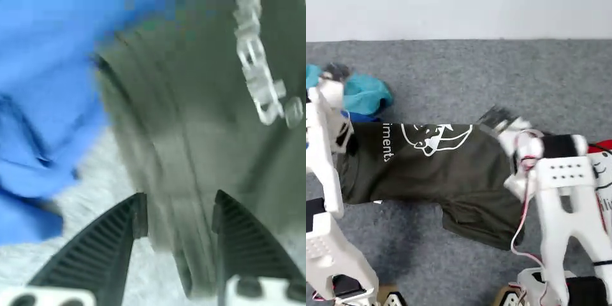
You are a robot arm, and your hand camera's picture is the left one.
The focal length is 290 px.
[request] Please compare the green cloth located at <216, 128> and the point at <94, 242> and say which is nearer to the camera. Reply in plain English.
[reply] It looks like the point at <94, 242> is nearer.
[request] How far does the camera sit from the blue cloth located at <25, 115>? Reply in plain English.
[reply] The blue cloth located at <25, 115> sits about 6.7 inches away.
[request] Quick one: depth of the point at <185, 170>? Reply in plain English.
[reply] Around 6.7 inches.
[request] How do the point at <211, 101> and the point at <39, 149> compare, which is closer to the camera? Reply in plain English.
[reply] The point at <211, 101> is in front.
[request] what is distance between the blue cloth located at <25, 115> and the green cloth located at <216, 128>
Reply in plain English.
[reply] About 4.3 inches apart.
